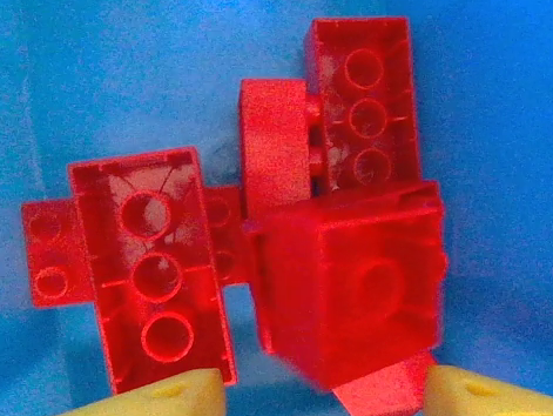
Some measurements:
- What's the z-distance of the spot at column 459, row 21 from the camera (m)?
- It's 0.121 m away.
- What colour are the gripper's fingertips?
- Yellow
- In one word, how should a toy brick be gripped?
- Firmly
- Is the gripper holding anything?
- No, the gripper's jaws are open and nothing is clearly held between them.
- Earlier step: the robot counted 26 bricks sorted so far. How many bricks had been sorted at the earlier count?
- The earlier count was 26 bricks.
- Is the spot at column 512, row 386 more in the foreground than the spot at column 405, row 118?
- Yep.
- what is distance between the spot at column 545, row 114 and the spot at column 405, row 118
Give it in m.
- roughly 0.056 m
